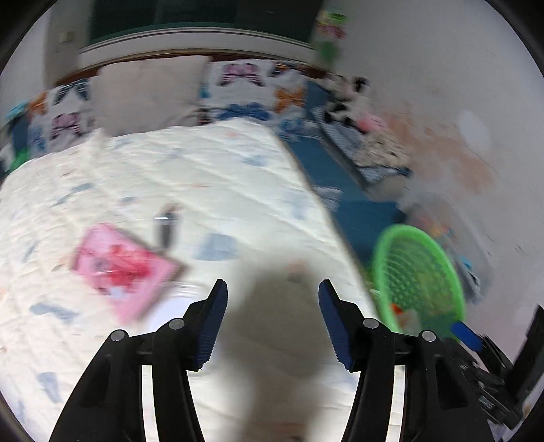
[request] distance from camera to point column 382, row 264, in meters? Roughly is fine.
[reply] 0.26 meters.
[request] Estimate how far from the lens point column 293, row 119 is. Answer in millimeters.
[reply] 1024 millimeters.
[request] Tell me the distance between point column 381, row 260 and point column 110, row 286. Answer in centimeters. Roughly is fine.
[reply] 33 centimeters.
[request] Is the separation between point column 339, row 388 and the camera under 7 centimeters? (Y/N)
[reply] N.
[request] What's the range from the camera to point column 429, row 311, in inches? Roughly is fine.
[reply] 13 inches.
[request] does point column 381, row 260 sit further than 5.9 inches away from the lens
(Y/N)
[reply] Y.
